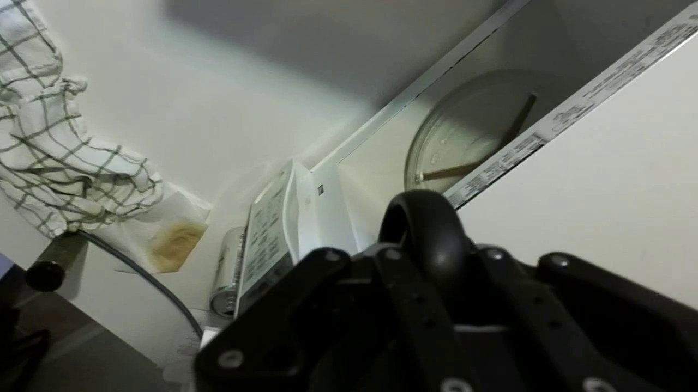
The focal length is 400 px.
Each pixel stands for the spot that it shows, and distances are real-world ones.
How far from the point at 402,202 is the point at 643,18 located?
588 millimetres

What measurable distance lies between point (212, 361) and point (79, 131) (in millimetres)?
564

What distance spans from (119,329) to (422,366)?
2.535ft

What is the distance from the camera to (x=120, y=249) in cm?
61.6

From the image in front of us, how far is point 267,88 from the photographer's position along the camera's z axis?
1.804 ft

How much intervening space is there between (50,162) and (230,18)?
288 millimetres

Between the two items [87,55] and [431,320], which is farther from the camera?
[87,55]

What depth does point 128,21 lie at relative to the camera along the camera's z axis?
48.9 centimetres

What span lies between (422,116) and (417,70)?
0.225ft

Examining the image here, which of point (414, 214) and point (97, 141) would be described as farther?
point (97, 141)

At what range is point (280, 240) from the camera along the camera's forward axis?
426 mm

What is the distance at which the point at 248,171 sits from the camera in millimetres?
601

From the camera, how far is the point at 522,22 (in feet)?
1.717

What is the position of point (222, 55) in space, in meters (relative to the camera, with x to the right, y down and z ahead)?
(-0.169, -0.186, 0.523)

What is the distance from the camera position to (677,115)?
309 mm

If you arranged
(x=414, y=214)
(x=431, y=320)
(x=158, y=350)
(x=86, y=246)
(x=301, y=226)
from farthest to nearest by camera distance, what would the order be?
(x=158, y=350), (x=86, y=246), (x=301, y=226), (x=414, y=214), (x=431, y=320)

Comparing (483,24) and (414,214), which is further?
(483,24)

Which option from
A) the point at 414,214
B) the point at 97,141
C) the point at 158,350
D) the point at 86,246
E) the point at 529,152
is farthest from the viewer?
the point at 158,350

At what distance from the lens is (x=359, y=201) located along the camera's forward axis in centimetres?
52.4

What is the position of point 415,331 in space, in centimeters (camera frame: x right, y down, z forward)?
(1.4, 2.9, 8.6)

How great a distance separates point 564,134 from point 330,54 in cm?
33.6

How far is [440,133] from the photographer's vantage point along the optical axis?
57.5cm

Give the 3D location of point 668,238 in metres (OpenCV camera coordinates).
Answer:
(0.293, 0.038, 0.371)
